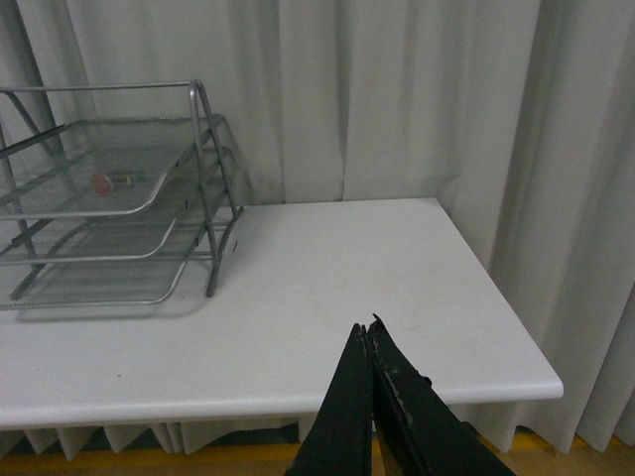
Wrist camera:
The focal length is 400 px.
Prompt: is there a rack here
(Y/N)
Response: Y

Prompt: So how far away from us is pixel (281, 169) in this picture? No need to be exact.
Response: 753 mm

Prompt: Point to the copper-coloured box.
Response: no copper-coloured box visible

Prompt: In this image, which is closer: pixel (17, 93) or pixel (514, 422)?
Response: pixel (17, 93)

